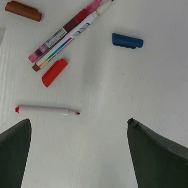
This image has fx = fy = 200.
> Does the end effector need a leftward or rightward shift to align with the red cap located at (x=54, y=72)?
Left.
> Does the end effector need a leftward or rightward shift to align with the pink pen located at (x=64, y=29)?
Left.
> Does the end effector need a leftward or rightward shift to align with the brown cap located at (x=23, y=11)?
Left.
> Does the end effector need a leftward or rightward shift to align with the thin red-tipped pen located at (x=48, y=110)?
Left.
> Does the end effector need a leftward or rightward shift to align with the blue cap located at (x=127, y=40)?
Right.
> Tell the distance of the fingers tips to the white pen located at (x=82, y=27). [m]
About 0.144 m.
